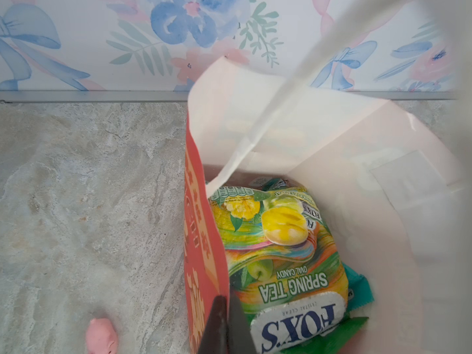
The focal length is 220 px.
forward end effector travel left to the teal packet at x=360, y=286 (mm)	81
side offset from the jaws to the teal packet at x=360, y=286 (mm)	right by 125
